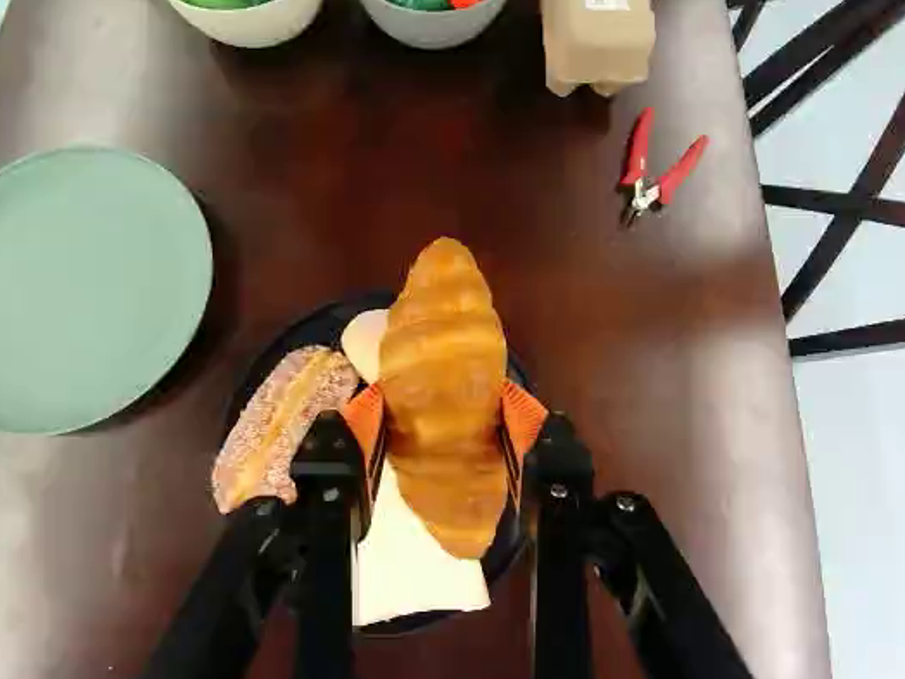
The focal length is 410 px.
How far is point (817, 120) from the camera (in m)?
1.30
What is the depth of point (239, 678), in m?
0.10
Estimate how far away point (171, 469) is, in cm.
33.4
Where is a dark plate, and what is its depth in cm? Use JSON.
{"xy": [325, 320], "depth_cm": 35.6}
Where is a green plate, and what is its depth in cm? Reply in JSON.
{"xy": [61, 291], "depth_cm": 35.4}
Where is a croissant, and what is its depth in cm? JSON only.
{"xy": [448, 334], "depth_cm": 17.2}
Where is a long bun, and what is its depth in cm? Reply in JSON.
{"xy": [263, 444], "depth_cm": 28.3}
